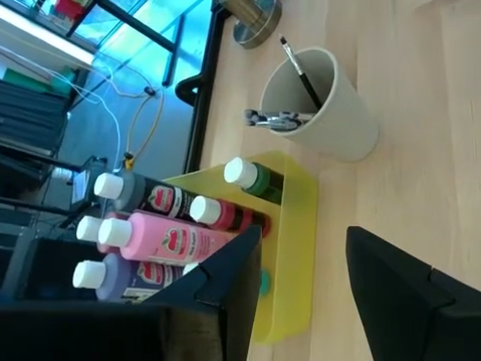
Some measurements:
> If this photo were flipped vertically, which side would the cup be on, left or right?
right
> Which direction, right or left, do you sweep the cup to get it closer to the gripper, as the camera sees it?
left
